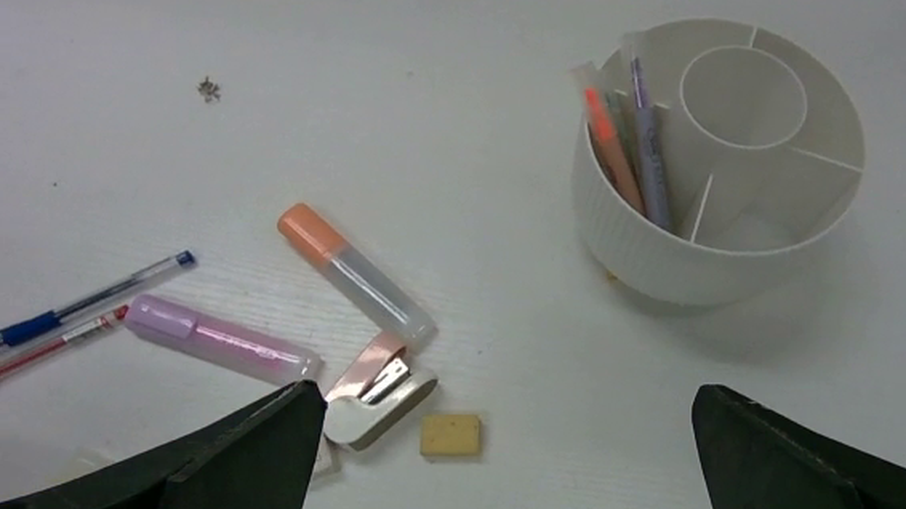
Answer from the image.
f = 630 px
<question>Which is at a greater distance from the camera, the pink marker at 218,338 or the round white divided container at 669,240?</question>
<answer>The pink marker.</answer>
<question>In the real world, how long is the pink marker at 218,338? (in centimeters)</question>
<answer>11.8 centimeters.</answer>
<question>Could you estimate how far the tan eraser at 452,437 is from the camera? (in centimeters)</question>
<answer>34.6 centimeters.</answer>
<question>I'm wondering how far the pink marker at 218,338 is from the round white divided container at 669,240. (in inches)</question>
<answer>10.1 inches.</answer>
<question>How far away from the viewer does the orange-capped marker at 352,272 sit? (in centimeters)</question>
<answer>37.7 centimeters.</answer>
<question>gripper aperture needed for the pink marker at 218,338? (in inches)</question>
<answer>1.0 inches.</answer>
